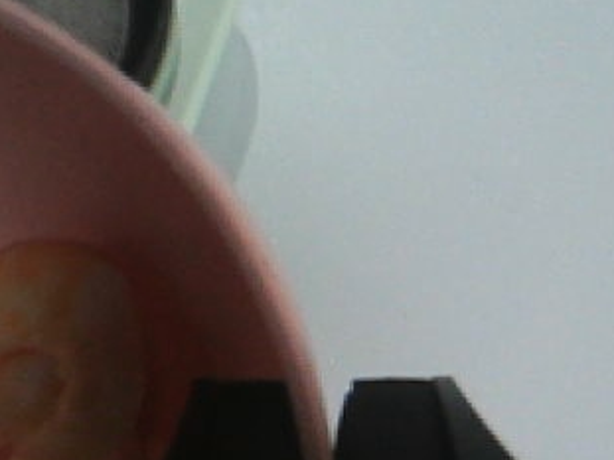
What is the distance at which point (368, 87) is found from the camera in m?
0.43

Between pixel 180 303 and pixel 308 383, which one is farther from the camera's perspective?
pixel 180 303

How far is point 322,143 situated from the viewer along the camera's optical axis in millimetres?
415

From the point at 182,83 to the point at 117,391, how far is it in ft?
0.68

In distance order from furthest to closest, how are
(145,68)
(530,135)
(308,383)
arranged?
(530,135)
(145,68)
(308,383)

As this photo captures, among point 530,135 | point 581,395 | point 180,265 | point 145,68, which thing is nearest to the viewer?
point 180,265

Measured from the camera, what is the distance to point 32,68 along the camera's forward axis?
5.27 inches

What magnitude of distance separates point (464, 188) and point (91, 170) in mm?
288

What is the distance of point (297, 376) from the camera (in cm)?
11.3

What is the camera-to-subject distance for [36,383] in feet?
0.54

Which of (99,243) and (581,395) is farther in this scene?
(581,395)

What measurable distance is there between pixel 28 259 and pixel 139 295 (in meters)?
0.02

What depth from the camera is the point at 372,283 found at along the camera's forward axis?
0.40 metres

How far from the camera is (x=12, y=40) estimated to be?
13.1 centimetres

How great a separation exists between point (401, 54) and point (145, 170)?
0.31 meters

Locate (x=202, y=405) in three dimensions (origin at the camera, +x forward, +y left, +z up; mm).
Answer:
(109, 12, -19)

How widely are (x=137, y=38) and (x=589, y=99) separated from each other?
8.28 inches

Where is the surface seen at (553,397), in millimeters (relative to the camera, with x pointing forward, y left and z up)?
(389, -98, -66)

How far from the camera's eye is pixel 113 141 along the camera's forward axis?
0.454 ft

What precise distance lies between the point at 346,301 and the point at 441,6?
0.15m

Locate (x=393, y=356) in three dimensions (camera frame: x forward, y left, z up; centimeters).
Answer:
(38.8, -3.5, -5.0)

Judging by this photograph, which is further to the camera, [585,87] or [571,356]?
[585,87]

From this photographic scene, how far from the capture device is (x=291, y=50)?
1.406 feet
